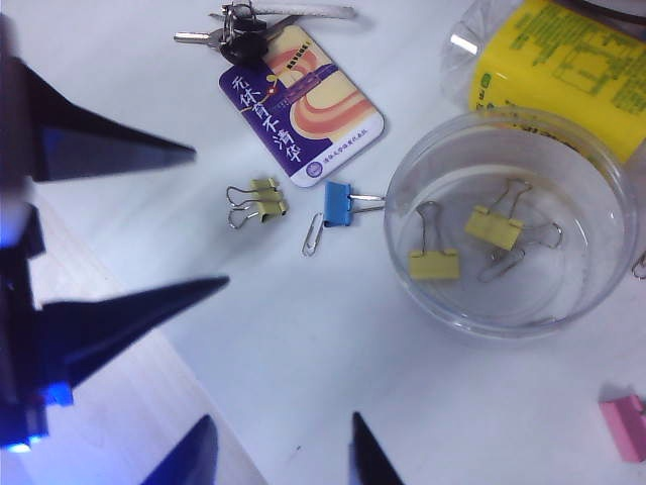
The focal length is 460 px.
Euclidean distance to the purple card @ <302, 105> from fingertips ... 23.8 centimetres
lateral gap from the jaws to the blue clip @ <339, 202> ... Right 1.2 centimetres
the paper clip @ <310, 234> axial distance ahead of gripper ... 17.4 centimetres
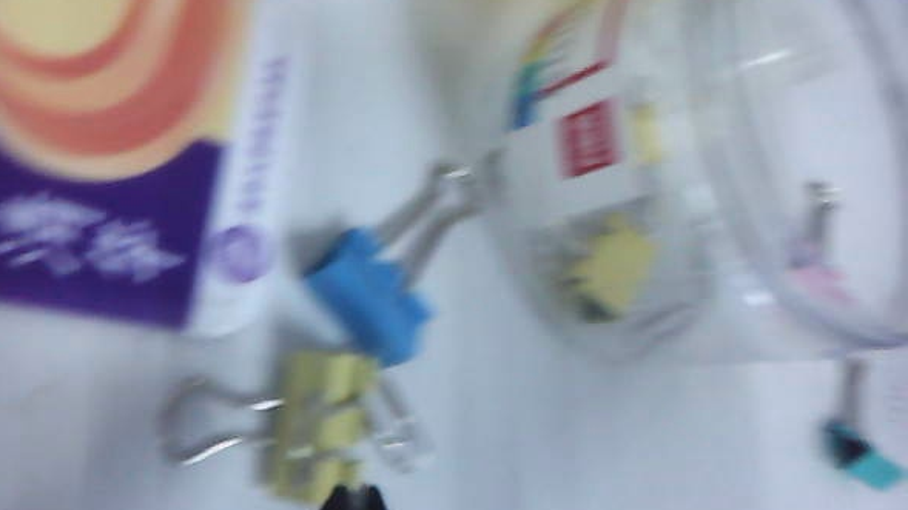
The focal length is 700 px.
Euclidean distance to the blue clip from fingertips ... 4.8 centimetres
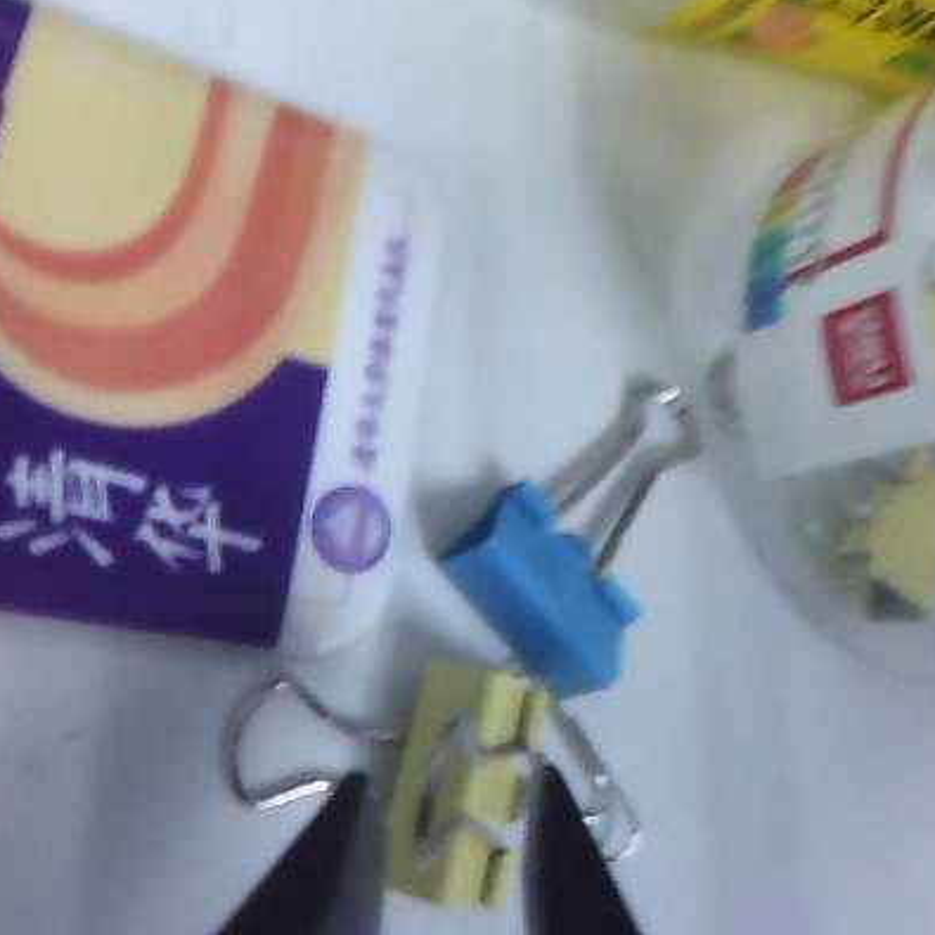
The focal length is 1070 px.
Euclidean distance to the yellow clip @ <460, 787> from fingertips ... 2.5 centimetres
